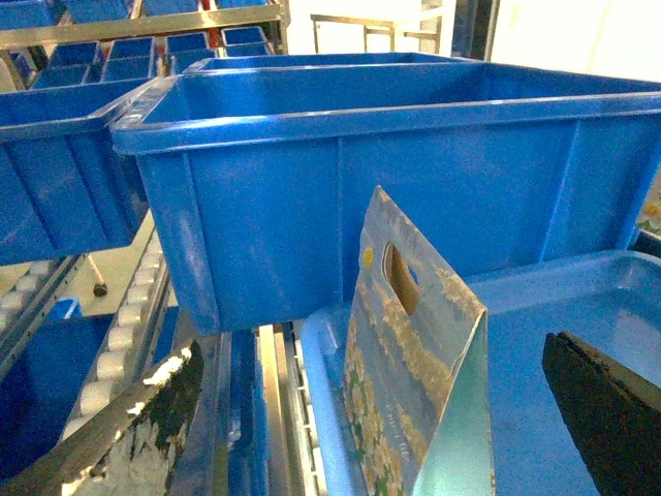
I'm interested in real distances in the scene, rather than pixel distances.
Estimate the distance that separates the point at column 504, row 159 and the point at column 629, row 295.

Around 19.0 cm.

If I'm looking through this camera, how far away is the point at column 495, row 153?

Around 32.9 cm.

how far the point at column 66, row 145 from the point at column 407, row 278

Around 45.6 cm.

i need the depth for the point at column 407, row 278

Around 19.7 cm.

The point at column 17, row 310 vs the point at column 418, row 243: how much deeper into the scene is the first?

Around 28.0 cm.

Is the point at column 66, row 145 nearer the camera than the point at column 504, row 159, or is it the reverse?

The point at column 504, row 159.

